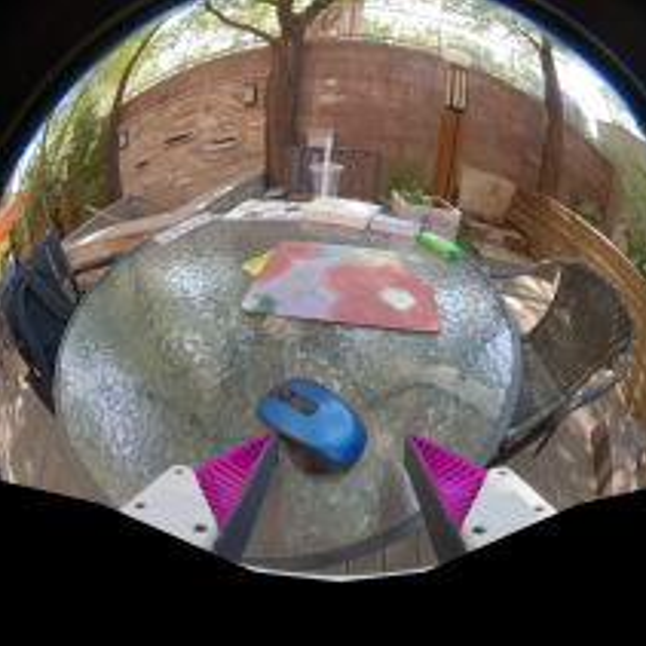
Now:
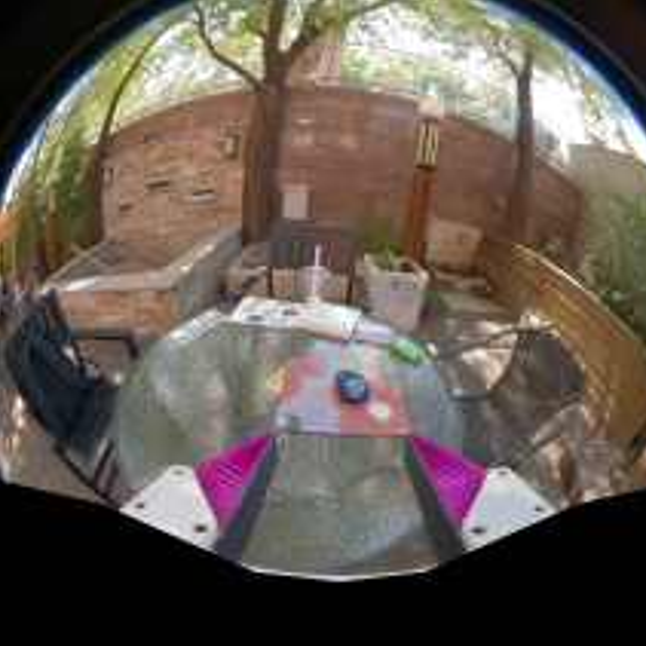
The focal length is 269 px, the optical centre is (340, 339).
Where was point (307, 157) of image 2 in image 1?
[331, 104]
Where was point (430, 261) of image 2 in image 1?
[462, 209]
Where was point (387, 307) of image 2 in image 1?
hidden
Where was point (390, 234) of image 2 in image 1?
[420, 177]
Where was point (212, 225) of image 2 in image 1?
[234, 171]
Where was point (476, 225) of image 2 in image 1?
[509, 178]
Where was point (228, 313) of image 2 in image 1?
[222, 214]
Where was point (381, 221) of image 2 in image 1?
[411, 166]
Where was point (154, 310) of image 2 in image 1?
hidden
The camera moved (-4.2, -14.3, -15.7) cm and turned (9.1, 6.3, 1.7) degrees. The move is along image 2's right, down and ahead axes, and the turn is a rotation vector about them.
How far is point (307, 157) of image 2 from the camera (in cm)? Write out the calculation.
Match in image 1: (331, 104)
Lens distortion: too large to triangulate
Depth by eye: about 280.4 cm
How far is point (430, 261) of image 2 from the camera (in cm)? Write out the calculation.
Match in image 1: (462, 209)
Lens distortion: too large to triangulate
Depth by eye: about 353.7 cm
